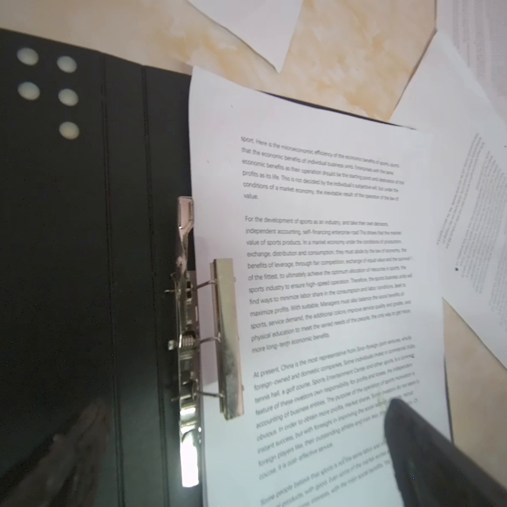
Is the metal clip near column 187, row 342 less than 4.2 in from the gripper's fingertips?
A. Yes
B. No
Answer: A
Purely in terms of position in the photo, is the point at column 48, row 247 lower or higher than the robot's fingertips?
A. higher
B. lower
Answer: A
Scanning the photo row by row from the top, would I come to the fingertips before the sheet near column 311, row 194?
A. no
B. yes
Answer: A
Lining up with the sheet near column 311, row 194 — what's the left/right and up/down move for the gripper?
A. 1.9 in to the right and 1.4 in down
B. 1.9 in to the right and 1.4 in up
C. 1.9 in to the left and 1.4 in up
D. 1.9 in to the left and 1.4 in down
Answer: B
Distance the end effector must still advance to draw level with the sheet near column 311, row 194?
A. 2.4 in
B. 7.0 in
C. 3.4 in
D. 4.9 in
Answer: D
